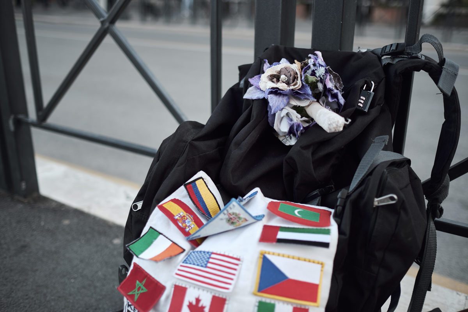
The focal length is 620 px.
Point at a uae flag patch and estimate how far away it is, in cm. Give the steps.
Position in the image: (296, 235)
Edges: (261, 234), (329, 237)
Apparent size = √((329 - 261)² + (237 - 234)²) = 68 px
Actual size ≈ 8.7 cm
Depth = focal length · actual size / apparent size = 620 · 8.7 / 68 = 79.3 cm
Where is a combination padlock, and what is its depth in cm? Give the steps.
Position in the image: (365, 98)
Edges: (361, 110), (371, 81)
Apparent size = √((371 - 361)² + (110 - 81)²) = 31 px
Actual size ≈ 4.3 cm
Depth = focal length · actual size / apparent size = 620 · 4.3 / 31 = 86.0 cm
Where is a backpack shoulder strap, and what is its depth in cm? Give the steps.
Position in the image: (447, 89)
Edges: (415, 43), (439, 188)
Apparent size = √((439 - 415)² + (188 - 43)²) = 147 px
Actual size ≈ 21.3 cm
Depth = focal length · actual size / apparent size = 620 · 21.3 / 147 = 89.8 cm
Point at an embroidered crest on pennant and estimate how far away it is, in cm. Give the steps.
Position in the image: (227, 220)
Edges: (187, 238), (263, 215)
Apparent size = √((263 - 187)² + (238 - 215)²) = 79 px
Actual size ≈ 10.5 cm
Depth = focal length · actual size / apparent size = 620 · 10.5 / 79 = 82.4 cm
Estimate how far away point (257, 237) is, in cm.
79.2
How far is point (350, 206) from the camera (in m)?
0.80
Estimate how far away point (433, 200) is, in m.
0.92
